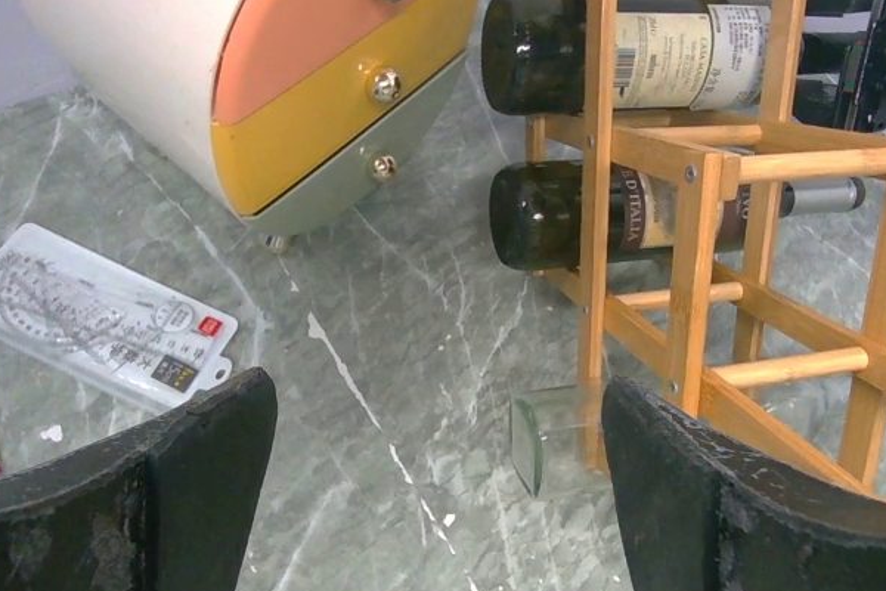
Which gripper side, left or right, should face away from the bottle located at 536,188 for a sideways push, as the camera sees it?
Left
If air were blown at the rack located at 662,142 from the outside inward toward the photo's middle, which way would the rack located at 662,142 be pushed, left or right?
Left
